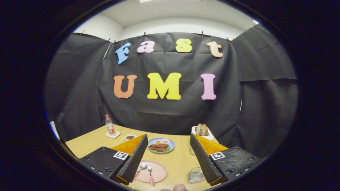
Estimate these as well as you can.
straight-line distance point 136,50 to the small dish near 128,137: 44.5 inches
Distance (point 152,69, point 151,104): 17.5 inches
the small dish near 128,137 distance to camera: 21.4 inches
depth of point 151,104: 33.6 inches
